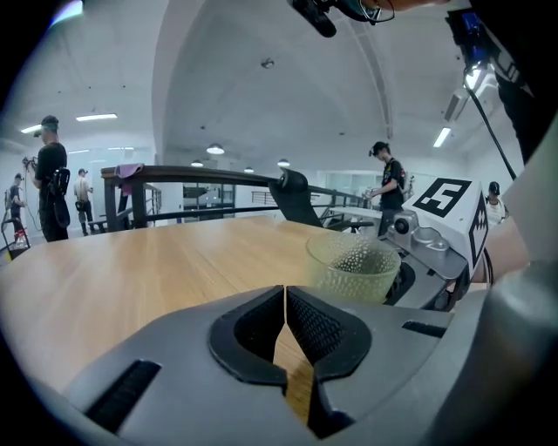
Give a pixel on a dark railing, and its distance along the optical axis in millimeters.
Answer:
(200, 174), 615 millimeters

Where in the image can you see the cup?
[354, 265]

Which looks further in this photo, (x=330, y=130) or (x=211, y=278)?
(x=330, y=130)

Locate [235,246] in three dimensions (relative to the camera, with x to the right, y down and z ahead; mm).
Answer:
(-123, 65, 336)

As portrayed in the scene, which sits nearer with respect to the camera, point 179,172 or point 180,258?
point 180,258

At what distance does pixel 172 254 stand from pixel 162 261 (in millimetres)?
35

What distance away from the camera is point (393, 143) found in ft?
11.218

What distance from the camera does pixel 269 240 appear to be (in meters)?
0.399

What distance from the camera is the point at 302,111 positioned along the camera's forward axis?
9.708 feet

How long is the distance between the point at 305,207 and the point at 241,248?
32.22 inches

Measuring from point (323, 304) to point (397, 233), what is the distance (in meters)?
0.124

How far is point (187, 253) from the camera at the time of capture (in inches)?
10.40

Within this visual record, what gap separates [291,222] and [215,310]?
2.093 feet

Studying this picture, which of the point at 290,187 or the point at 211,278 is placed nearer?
the point at 211,278

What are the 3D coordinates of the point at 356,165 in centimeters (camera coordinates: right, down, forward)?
(288.2, -218.3, 451.4)

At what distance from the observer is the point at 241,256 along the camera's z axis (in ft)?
0.933

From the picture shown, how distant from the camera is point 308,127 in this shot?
371.5 centimetres

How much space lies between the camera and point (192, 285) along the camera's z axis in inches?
6.65

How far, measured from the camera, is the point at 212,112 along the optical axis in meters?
2.764
